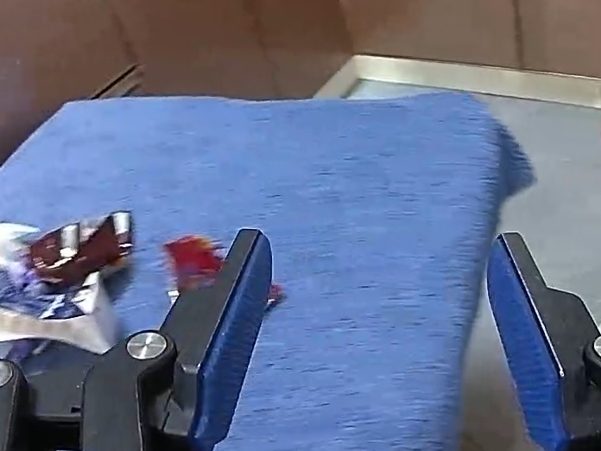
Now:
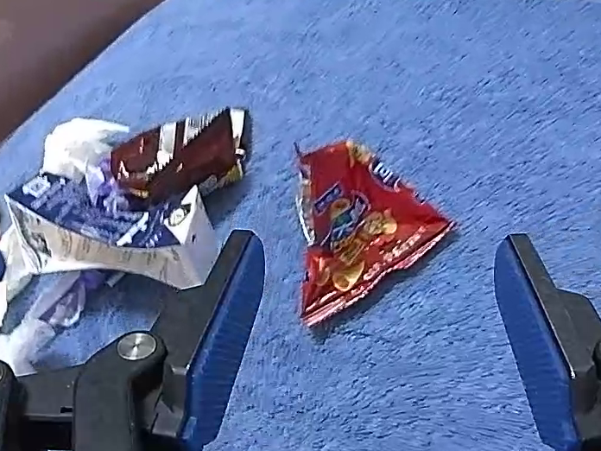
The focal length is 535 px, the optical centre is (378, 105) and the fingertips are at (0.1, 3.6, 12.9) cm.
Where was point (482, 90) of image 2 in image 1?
[304, 186]
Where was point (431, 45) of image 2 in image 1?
[267, 150]
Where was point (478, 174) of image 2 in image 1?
[302, 253]
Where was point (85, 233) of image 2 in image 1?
[16, 311]
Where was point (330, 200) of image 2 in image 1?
[188, 278]
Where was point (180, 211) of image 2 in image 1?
[84, 290]
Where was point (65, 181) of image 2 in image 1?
out of view
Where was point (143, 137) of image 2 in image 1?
[51, 236]
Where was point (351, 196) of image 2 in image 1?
[204, 274]
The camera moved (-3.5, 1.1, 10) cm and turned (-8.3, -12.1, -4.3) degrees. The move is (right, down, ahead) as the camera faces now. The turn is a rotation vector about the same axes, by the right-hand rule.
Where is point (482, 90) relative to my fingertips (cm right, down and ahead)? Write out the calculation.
In image 1: (304, 186)
Lens distortion: small
With the camera's turn undone = (304, 186) rotated by (8.3, 12.1, 4.3) degrees = (415, 106)
Parallax in x = 415 - 482 = -67 px
Pixels from centre = 415 - 378 = 37 px
Depth = (focal length * move right - pixels from centre * move ahead) / parallax = (535 * (-3.5) - 37 * 10) / (-67) = (-1872.5 - 370) / (-67) = -2242.5 / (-67) = 33.5 cm
Right of the camera = (x - centre x) * depth / focal length = (482 - 378) * 33.5 / 535 = 6.5 cm
Down from the camera = (y - centre y) * depth / focal length = (90 - 105) * 33.5 / 535 = -0.9 cm
Offset = (right, down, depth) - fingertips = (6.5, -0.9, 33.5) - (0.1, 3.6, 12.9) = (6.4, -4.5, 20.6) cm
Between the fingers? no
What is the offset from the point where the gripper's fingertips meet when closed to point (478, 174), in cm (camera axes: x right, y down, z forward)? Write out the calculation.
In image 1: (302, 253)
Lens distortion: too large to triangulate
Estimated depth: about 28.0 cm
Right of the camera = (x - centre x) * depth / focal length = (478 - 378) * 28.0 / 535 = 5.2 cm
Down from the camera = (y - centre y) * depth / focal length = (174 - 105) * 28.0 / 535 = 3.6 cm
Offset = (right, down, depth) - fingertips = (5.2, 3.6, 28.0) - (0.1, 3.6, 12.9) = (5.1, 0.0, 15.1) cm
Between the fingers? no
